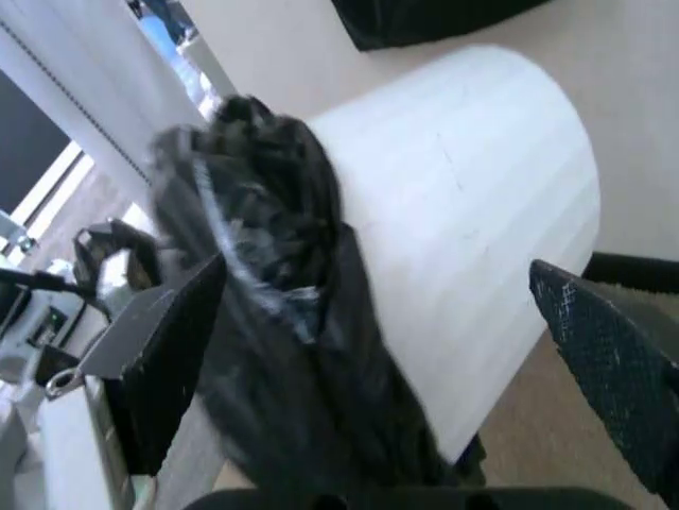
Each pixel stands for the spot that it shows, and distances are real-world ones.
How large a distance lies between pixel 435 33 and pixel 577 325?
391 millimetres

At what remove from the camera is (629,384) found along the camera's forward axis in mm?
78

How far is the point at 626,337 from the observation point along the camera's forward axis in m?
0.078

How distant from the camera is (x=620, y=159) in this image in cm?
42.5

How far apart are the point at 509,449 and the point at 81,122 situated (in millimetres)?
1398

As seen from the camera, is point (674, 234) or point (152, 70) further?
point (152, 70)

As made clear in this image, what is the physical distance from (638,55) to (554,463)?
1.346ft

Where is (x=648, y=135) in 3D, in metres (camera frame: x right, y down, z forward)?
(0.360, -0.105, 0.389)

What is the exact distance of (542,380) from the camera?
558mm

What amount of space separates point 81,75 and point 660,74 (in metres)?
1.416

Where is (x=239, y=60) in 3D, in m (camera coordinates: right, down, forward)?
(-0.204, -0.316, 0.733)

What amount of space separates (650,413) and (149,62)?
1469 millimetres

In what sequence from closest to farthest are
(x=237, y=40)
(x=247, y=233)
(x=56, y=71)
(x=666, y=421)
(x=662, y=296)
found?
(x=666, y=421) < (x=247, y=233) < (x=662, y=296) < (x=237, y=40) < (x=56, y=71)

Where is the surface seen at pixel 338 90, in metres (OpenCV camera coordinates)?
(0.007, -0.229, 0.629)

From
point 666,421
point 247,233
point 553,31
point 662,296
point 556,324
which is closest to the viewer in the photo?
point 666,421

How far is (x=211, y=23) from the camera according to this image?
2.312 feet

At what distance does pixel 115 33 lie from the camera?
1.138m

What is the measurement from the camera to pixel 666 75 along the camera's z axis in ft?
1.127

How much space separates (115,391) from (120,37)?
1401 millimetres

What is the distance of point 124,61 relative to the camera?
117.5 cm

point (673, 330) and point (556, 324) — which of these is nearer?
point (673, 330)

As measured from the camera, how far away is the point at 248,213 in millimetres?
149

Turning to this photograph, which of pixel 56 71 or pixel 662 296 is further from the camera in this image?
pixel 56 71
